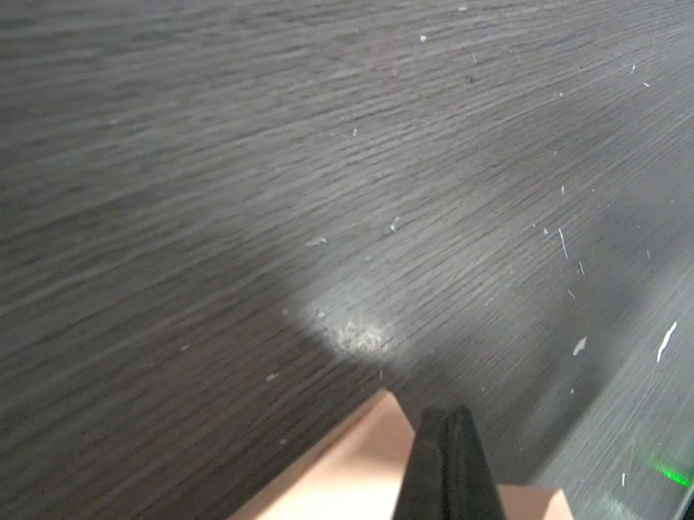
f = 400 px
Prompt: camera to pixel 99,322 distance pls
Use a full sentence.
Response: The depth of pixel 99,322 is 106mm.

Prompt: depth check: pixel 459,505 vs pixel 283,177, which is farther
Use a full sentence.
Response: From the camera's viewpoint, the farther of pixel 459,505 and pixel 283,177 is pixel 283,177.

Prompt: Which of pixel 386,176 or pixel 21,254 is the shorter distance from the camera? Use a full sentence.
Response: Between pixel 386,176 and pixel 21,254, the one closer to the camera is pixel 21,254.

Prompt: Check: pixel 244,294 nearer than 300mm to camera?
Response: yes

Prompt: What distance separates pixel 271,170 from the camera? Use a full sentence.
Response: The distance from the camera to pixel 271,170 comes out to 114mm.

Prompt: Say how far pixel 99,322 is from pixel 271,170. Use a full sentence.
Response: Taking depth into account, pixel 99,322 and pixel 271,170 are 49mm apart.

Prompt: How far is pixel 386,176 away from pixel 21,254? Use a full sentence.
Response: The vector from pixel 386,176 to pixel 21,254 has a length of 85mm.

